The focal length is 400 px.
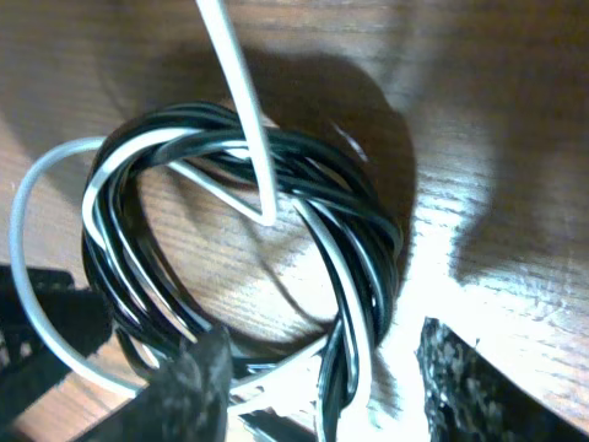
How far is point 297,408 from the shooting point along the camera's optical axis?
15.5 centimetres

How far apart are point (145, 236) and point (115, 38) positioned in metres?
0.069

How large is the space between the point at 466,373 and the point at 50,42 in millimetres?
152

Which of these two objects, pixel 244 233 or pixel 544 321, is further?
pixel 244 233

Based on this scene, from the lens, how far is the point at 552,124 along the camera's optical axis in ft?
0.251

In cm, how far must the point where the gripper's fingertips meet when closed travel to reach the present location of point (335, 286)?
1.9

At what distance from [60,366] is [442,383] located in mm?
107

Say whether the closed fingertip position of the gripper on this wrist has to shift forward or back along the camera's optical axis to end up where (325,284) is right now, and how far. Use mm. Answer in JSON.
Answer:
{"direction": "forward", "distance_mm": 28}

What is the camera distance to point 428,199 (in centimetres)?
9.5

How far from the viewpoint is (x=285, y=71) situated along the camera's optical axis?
99mm

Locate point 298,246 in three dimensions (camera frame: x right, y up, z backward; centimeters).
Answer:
(0.2, -0.8, -12.1)

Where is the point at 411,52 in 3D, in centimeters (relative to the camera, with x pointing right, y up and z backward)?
(2.5, 3.6, -8.3)

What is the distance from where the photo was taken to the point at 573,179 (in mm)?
79

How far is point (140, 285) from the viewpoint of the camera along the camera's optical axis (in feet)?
0.464

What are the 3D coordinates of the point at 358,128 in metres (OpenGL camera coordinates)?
(0.016, 0.022, -0.096)

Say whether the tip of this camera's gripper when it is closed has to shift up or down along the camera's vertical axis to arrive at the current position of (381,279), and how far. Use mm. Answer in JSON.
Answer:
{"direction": "up", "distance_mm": 20}

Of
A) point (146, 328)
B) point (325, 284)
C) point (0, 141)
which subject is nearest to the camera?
point (325, 284)

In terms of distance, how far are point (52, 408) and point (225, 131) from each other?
0.301m

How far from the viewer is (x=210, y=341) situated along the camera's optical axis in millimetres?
84

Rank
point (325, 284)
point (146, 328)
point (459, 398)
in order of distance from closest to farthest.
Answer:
point (459, 398)
point (325, 284)
point (146, 328)

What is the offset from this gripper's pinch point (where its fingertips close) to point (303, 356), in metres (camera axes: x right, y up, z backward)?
(-0.002, -0.011, -0.040)

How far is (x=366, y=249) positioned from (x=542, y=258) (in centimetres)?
4.1

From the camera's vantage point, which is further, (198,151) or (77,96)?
(77,96)

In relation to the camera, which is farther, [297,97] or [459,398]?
[297,97]

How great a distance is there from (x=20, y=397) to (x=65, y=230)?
8.5cm

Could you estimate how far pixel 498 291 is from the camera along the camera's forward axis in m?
0.097

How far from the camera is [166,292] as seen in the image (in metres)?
0.148
